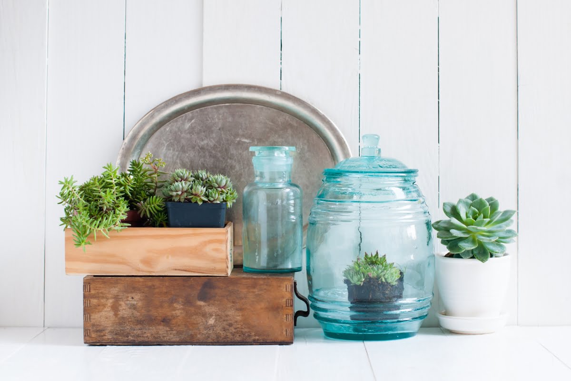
dist the large glass jar at (x=359, y=232) to the light wood planter box at (x=154, y=252)?
29.9 cm

What distance separates the glass jar lid at (x=370, y=162) from the camera?
115.9 cm

The large glass jar at (x=359, y=232) is less than 57 cm from camera, true? Write 1 for yes and 0 for no.
0

Report the point-to-point distance between the potted succulent arrangement at (x=150, y=231) and the glass jar lid at (x=370, y=162).
32.9 cm

depth of the antique pewter platter at (x=231, y=136)
125.1 cm

In this picture, how far from the camera is the potted succulent arrangement at (x=150, y=231)?
111.1 cm

Checking: how far is pixel (x=266, y=215) from the weathered wooden box at (x=189, y=309)?
18.0 cm

